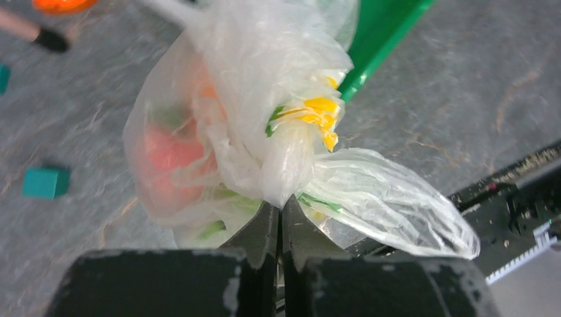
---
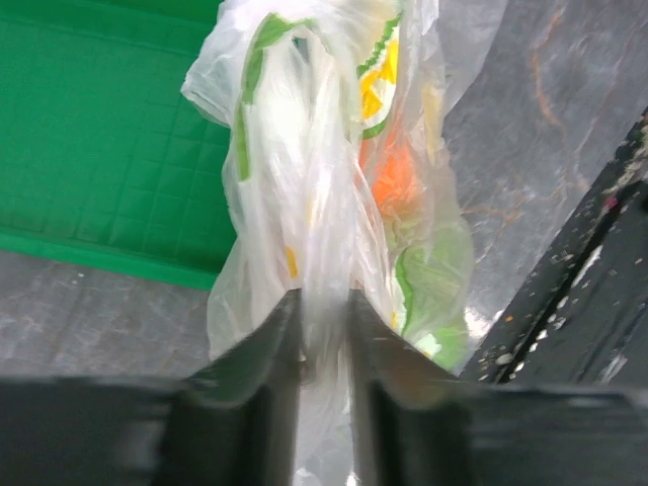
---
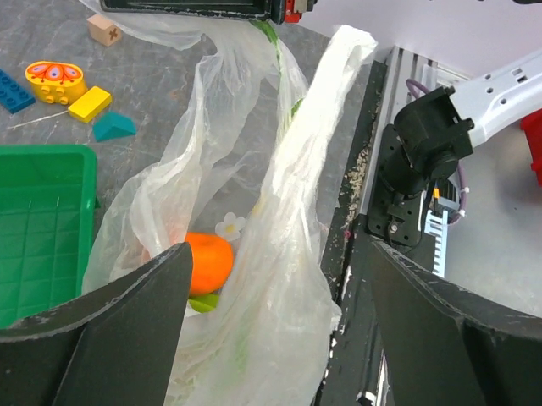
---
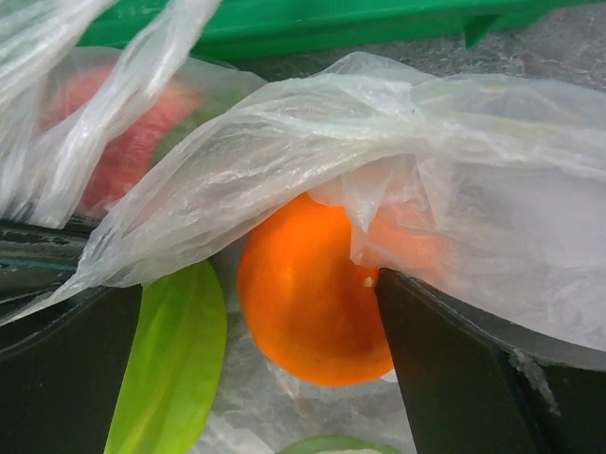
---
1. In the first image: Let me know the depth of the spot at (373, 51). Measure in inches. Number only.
12.2
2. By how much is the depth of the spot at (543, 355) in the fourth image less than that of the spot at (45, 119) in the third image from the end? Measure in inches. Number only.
11.9
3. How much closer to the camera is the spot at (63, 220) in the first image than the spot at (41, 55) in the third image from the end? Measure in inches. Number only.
4.0
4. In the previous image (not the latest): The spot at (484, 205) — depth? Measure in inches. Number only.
21.2
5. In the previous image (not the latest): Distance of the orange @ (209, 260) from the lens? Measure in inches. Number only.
14.1
